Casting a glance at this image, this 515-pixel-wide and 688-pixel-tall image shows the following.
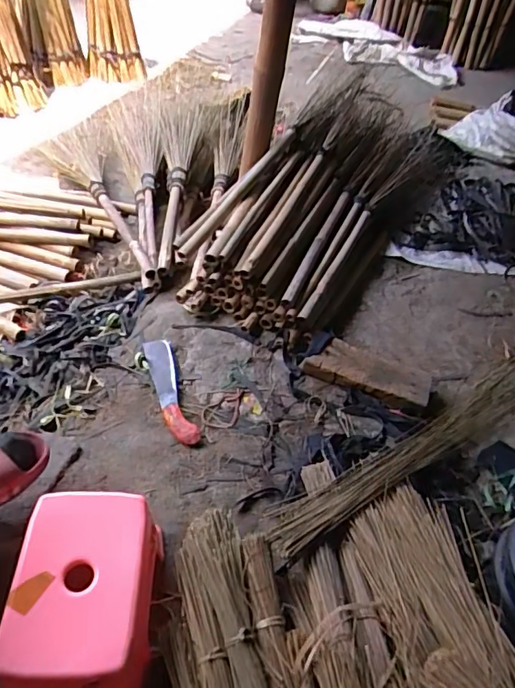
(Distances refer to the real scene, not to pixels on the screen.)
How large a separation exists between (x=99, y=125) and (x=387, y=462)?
1.789m

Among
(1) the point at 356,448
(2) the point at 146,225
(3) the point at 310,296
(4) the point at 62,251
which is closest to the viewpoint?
(1) the point at 356,448

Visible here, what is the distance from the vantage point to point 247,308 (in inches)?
50.17

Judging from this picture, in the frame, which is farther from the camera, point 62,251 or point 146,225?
point 146,225

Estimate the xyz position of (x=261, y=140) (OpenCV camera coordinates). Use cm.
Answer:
(1.8, -82.5, 205.3)

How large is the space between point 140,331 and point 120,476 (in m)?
0.434

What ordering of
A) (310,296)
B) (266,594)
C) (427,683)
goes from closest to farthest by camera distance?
(427,683) → (266,594) → (310,296)

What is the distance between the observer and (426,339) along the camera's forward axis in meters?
1.355

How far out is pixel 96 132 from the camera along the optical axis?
2.019 metres

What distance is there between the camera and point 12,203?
61.26 inches

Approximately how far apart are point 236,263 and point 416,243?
0.691 metres

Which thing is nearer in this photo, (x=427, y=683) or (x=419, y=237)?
(x=427, y=683)

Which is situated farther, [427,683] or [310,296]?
[310,296]

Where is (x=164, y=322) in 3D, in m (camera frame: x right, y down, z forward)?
(-0.239, -0.054, 1.293)

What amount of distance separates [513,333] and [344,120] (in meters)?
0.883

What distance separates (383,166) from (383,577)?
4.334ft

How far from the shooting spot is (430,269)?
1558 mm

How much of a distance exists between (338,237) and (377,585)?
3.074ft

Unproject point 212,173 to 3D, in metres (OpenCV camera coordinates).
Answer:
(-0.160, -0.603, 1.783)

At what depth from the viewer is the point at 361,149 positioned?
1668mm

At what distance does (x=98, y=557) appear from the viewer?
2.425ft

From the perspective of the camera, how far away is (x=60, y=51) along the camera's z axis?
2211 mm

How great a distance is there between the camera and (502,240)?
166.4 centimetres
